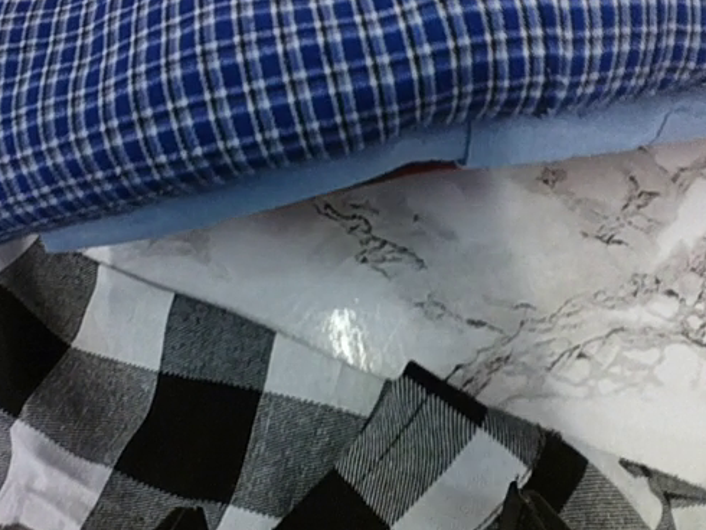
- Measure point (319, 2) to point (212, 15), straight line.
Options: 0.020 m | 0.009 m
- 0.020 m
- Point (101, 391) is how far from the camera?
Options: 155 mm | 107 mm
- 155 mm
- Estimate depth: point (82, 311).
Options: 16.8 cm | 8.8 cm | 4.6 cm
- 16.8 cm
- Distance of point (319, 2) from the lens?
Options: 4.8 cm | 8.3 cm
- 8.3 cm
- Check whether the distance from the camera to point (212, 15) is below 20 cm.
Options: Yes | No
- Yes
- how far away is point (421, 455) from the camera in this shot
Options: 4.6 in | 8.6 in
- 4.6 in
